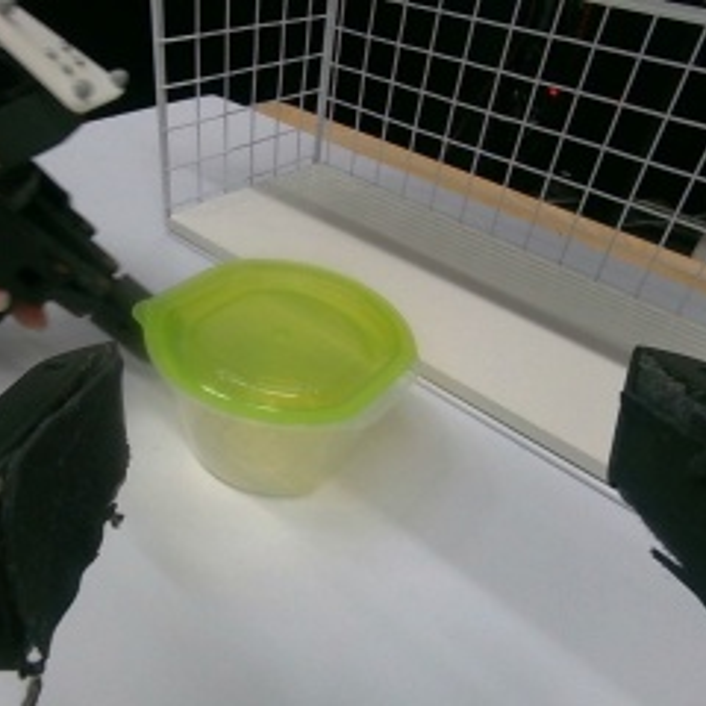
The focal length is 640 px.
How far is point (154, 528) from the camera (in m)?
0.25
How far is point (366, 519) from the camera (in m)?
0.27
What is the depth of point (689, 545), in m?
0.08
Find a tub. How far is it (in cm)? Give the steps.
Location: (277, 354)
Endpoints: (181, 419), (394, 313)
Apparent size = sqrt((394 - 181)^2 + (419 - 313)^2) = 238 px
Actual size ≈ 10.0 cm
Distance = focal length * actual size / apparent size = 640 * 10.0 / 238 = 26.9 cm
